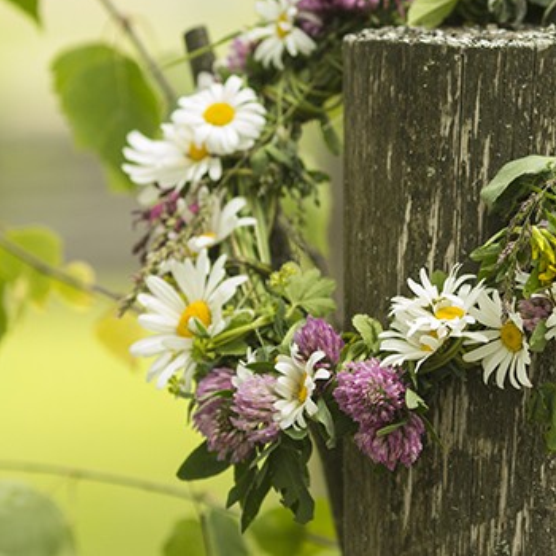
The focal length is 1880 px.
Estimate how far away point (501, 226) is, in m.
0.632
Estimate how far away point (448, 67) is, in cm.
63.5
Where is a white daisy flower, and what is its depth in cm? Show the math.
Location: (183, 315)
Edge pixels: (150, 378), (220, 258)
Apparent size = sqrt((220 - 150)**2 + (378 - 258)**2) = 139 px
Physical size ~ 4.9 cm
Distance = focal length * physical size / apparent size = 1880 * 4.9 / 139 = 66.3 cm
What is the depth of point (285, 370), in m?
0.631
